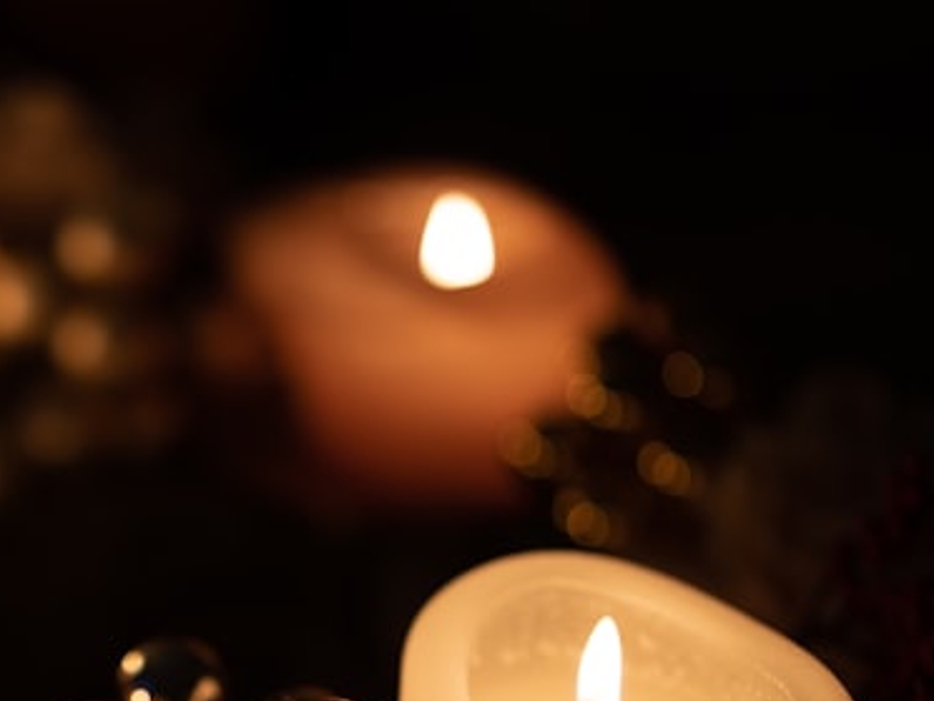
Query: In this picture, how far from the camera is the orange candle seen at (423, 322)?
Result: 27.0 inches.
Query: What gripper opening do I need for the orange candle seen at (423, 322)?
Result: 2.7 inches.
